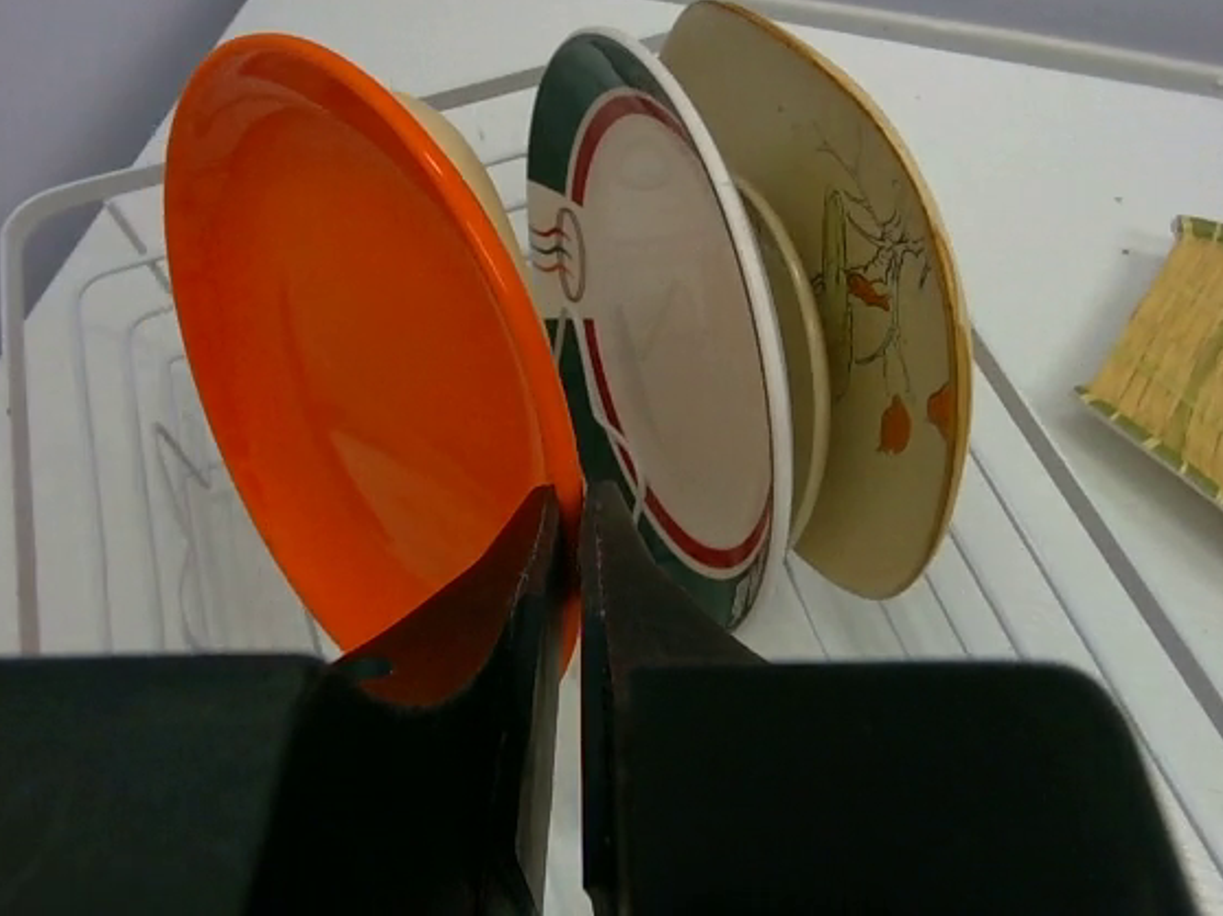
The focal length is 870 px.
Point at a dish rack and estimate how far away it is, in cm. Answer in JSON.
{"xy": [143, 555], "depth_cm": 36.9}
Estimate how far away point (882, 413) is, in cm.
25.4
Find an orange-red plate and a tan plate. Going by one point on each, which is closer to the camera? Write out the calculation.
Orange-red plate: at (380, 391), depth ≈ 20.7 cm
Tan plate: at (801, 132), depth ≈ 25.3 cm
Depths: 20.7 < 25.3
Closer to the camera: orange-red plate
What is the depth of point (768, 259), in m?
0.261
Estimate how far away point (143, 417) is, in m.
0.401
